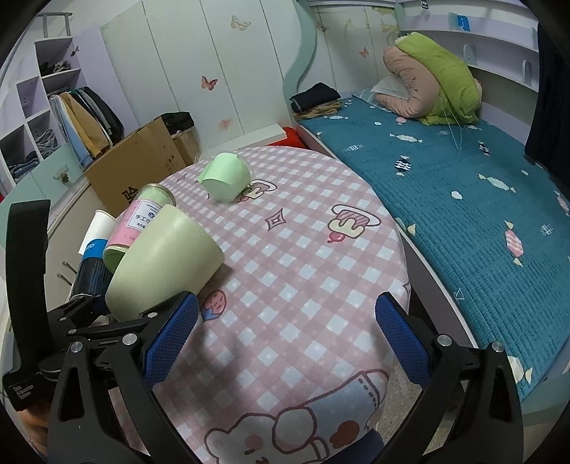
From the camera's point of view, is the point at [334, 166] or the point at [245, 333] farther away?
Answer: The point at [334, 166].
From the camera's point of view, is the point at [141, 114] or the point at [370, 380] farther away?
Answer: The point at [141, 114].
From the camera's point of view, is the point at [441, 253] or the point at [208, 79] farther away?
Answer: The point at [208, 79].
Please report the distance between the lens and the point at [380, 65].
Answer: 1.304 m.
